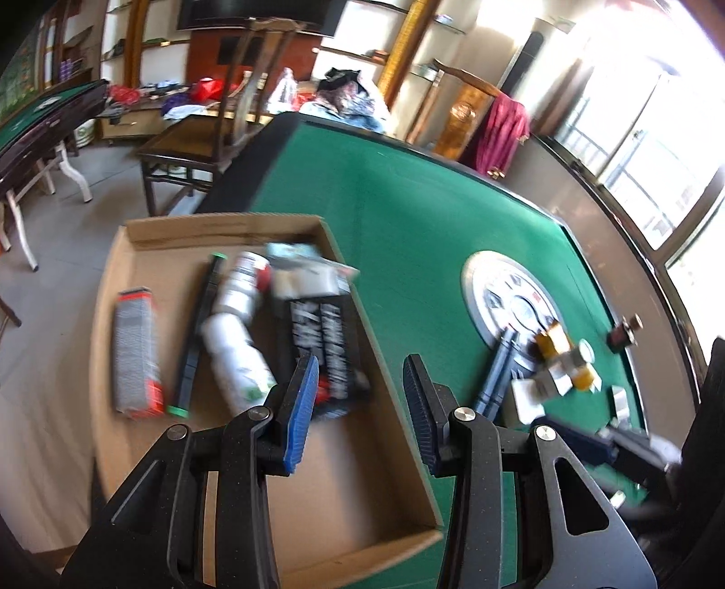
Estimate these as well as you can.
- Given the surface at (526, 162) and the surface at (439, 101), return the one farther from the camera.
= surface at (526, 162)
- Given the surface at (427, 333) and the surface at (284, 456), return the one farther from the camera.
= surface at (427, 333)
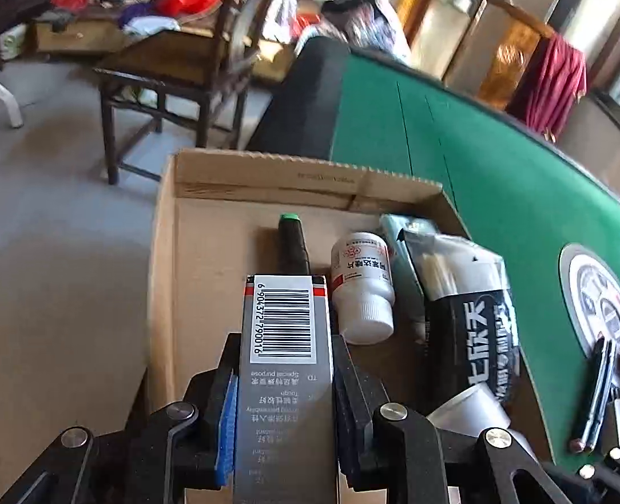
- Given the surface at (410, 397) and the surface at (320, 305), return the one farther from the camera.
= surface at (410, 397)
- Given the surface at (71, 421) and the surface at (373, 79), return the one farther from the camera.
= surface at (71, 421)
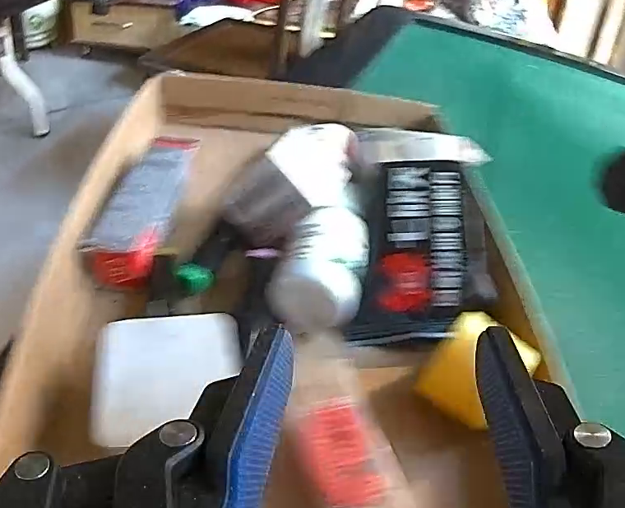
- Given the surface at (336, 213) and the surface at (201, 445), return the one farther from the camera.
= surface at (336, 213)
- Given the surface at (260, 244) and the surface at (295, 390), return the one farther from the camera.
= surface at (260, 244)
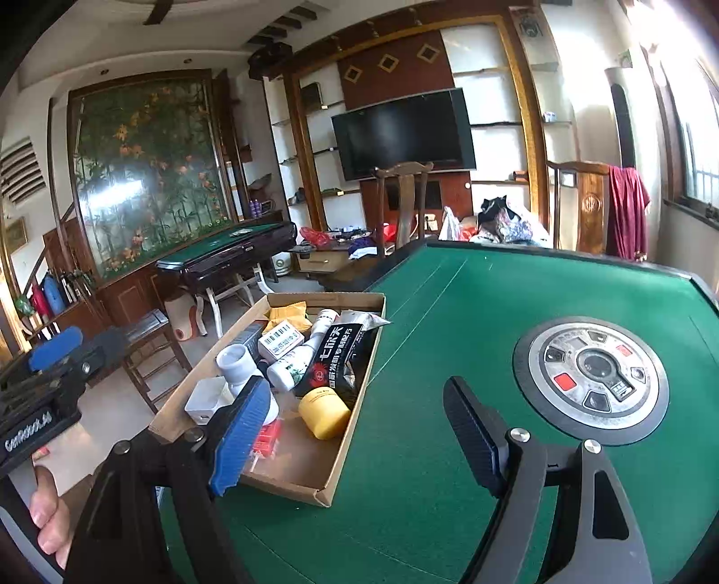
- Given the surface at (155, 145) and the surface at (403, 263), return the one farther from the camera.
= surface at (155, 145)
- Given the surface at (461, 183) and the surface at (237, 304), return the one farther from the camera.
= surface at (237, 304)
